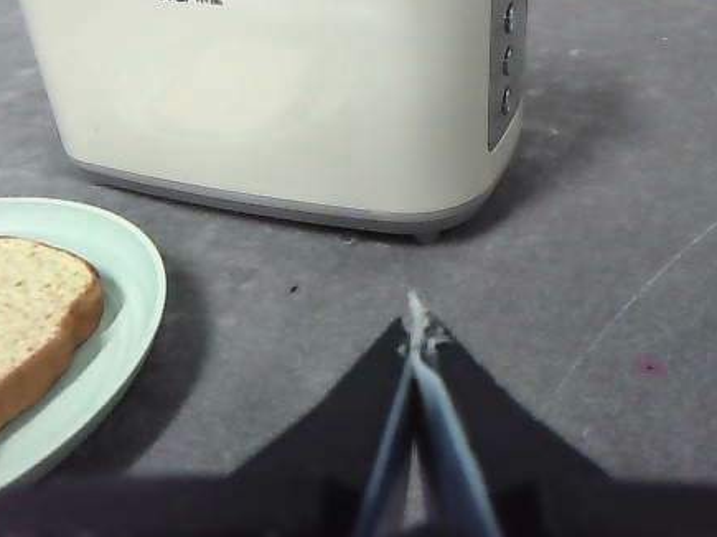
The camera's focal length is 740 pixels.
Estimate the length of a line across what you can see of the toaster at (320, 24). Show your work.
True size ≈ 24.2 cm
Opposite edges: (29, 30), (526, 20)
Size in the image = √((526 - 29)² + (30 - 20)²) = 497 px
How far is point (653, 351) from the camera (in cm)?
30.3
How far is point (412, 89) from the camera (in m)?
0.32
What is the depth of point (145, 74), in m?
0.35
